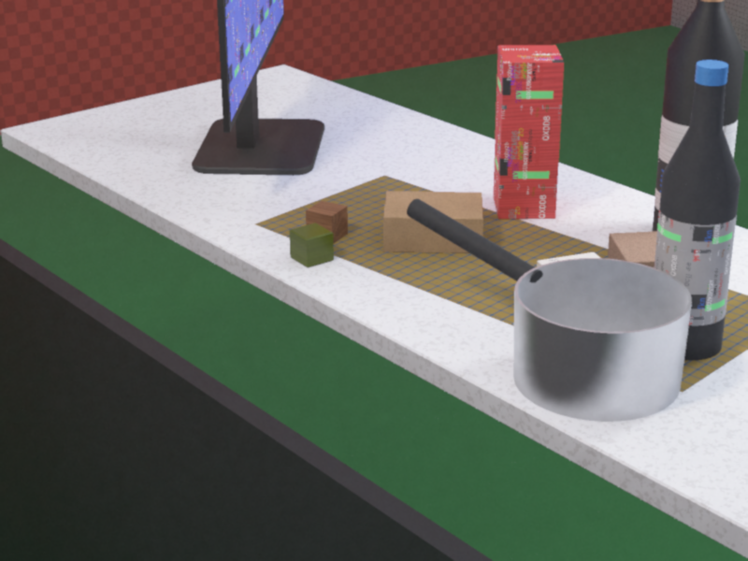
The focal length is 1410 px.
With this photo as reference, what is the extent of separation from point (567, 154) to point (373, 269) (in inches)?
98.54

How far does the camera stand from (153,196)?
1862 mm

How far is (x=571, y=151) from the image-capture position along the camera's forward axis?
160.70 inches

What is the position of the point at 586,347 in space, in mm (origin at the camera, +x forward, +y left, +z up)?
(1297, -196, -62)

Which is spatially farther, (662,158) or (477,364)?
(662,158)

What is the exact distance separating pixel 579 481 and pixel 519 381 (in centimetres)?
118.1

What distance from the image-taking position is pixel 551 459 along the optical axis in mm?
2573

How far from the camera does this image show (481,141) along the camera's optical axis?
205.6 cm

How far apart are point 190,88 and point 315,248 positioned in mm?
748

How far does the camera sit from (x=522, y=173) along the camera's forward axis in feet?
5.767

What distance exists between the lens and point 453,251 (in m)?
1.686

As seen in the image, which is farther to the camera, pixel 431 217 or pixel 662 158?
pixel 662 158

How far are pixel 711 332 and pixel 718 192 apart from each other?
0.507 ft

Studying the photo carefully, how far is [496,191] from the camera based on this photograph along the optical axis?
1798 mm

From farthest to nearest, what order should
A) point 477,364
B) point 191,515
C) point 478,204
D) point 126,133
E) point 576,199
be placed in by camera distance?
point 126,133 > point 576,199 > point 478,204 > point 477,364 > point 191,515

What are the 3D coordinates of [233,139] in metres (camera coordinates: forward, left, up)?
(2.038, 0.204, 0.204)

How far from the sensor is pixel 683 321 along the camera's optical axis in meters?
1.323
